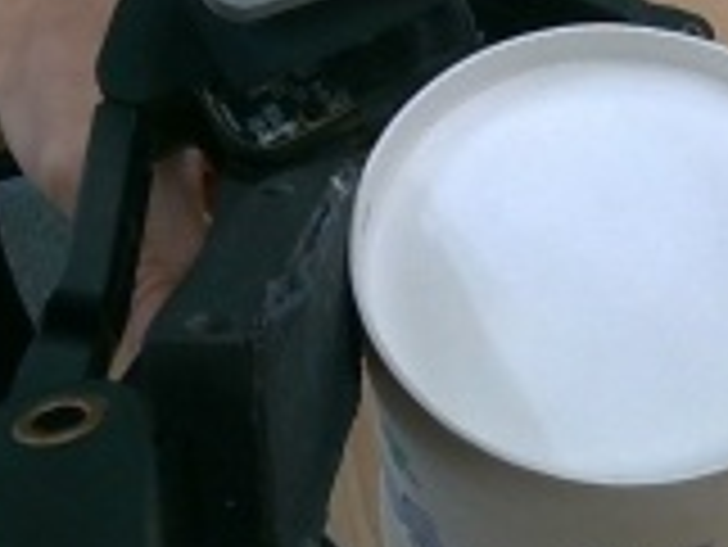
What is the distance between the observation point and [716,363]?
80 mm

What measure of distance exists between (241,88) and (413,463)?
0.08 meters

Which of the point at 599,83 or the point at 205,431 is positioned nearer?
the point at 205,431

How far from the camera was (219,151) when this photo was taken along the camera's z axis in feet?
0.58

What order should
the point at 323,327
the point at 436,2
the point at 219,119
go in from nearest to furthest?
1. the point at 323,327
2. the point at 436,2
3. the point at 219,119

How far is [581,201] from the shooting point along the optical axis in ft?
0.29

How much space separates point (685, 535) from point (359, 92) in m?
0.10

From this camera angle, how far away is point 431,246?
8.9cm

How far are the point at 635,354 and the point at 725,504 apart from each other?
1.4cm

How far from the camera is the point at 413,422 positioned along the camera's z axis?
86mm

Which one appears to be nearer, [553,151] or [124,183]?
[553,151]

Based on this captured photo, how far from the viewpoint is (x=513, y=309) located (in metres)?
0.09

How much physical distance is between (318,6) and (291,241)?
0.07 m

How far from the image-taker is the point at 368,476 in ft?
1.02

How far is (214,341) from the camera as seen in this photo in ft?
0.23

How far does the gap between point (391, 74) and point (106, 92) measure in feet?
0.15

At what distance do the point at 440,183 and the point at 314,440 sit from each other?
2.6 centimetres

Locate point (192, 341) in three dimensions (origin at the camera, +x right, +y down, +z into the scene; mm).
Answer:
(-11, 4, 70)

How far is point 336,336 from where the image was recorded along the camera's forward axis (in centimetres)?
9.0

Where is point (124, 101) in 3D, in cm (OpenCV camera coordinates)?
(-3.9, -2.9, 16.8)

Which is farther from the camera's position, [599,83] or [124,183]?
[124,183]

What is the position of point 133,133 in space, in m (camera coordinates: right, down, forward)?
(-0.037, -0.024, 0.169)

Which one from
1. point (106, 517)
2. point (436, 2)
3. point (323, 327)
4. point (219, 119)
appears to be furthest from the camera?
point (219, 119)
